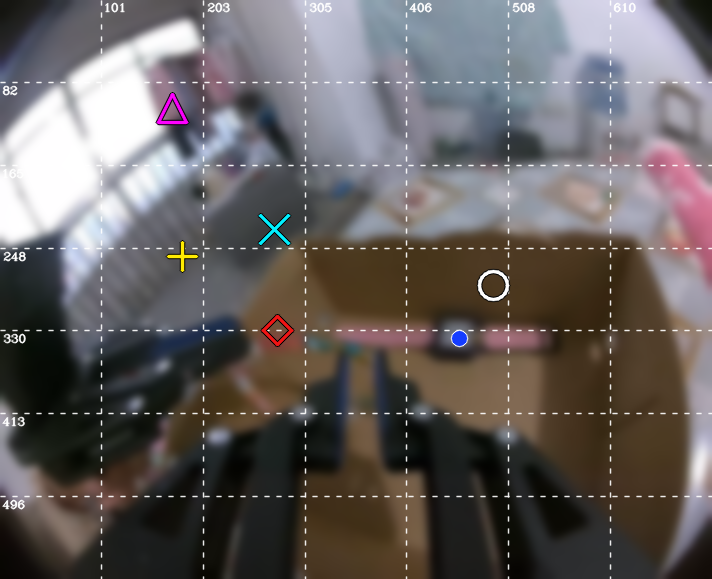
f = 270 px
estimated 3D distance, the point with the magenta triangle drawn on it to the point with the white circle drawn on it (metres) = 2.22
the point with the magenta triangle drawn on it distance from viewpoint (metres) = 1.26
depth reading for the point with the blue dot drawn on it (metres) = 0.22
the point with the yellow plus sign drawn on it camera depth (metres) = 2.02
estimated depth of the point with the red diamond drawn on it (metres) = 0.23
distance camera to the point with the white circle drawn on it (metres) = 0.20
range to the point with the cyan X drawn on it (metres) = 1.42
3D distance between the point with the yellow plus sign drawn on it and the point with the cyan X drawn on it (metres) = 1.25
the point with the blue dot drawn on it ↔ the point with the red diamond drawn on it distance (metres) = 0.16
